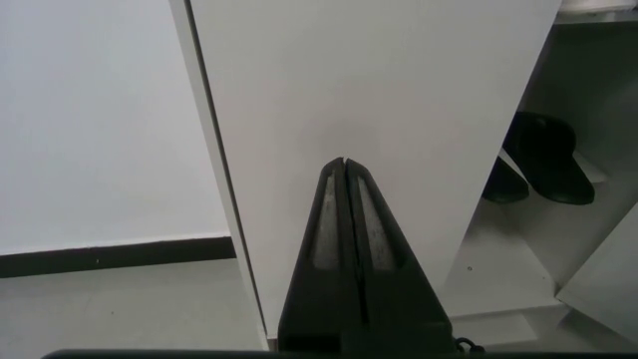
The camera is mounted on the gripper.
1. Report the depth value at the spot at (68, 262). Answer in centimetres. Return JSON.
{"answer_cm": 67.1}
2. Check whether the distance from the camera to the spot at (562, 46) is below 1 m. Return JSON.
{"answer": true}
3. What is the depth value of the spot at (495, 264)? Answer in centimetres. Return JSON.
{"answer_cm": 53.7}
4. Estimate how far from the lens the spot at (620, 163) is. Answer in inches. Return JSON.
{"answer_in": 15.3}
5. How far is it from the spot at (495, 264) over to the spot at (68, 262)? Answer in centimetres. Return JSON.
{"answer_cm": 81.7}
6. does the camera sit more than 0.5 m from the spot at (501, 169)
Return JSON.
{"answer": false}
